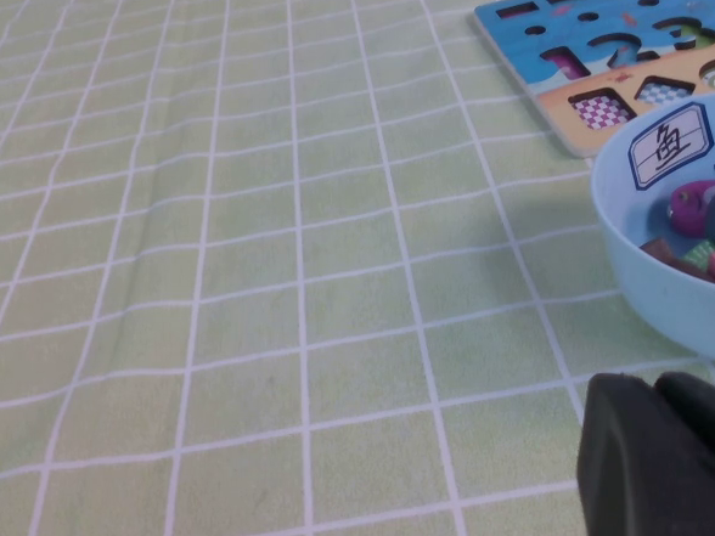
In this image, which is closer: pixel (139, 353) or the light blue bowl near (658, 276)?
The light blue bowl near (658, 276).
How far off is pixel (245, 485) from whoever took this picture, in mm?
About 261 mm.
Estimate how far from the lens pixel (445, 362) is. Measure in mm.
About 285 mm.
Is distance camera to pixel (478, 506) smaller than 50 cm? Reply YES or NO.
YES.
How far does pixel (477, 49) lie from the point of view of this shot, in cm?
About 46.5 cm.
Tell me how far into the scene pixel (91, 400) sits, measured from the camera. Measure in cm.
About 30.5 cm.
